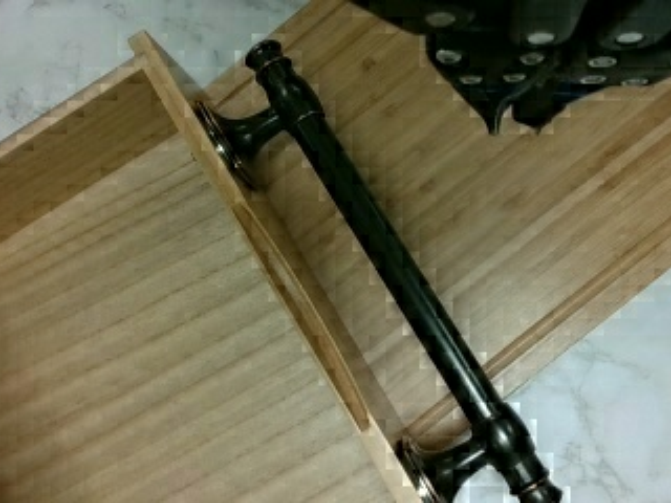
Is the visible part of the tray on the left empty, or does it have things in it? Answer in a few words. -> Empty
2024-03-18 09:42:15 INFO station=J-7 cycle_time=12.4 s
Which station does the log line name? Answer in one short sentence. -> The log line names station J-7.
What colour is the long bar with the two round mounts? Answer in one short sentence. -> The bar is black.
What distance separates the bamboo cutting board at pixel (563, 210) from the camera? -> about 16.4 inches
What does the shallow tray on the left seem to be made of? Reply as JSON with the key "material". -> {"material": "wood"}
